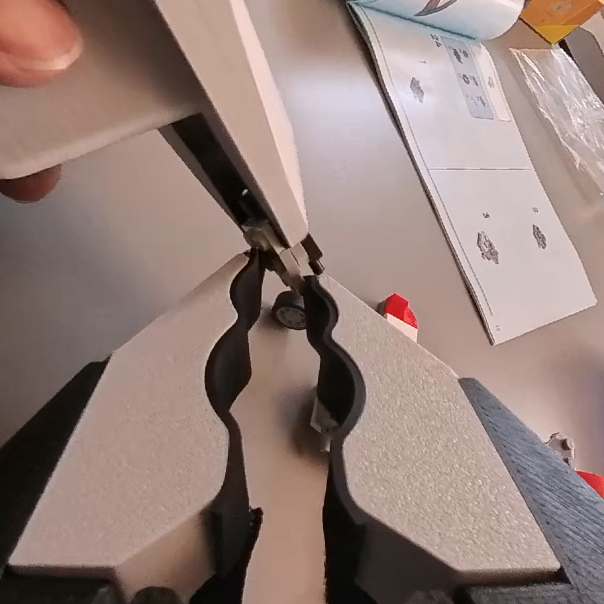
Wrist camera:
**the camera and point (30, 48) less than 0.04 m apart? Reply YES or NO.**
NO

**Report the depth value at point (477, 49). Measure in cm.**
Looks like 35.9 cm.

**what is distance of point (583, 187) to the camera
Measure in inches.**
About 15.6 in.

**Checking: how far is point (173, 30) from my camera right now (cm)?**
About 9.2 cm.

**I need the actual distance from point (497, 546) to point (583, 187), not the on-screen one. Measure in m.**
Close to 0.392 m.

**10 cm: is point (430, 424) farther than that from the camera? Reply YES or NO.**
NO

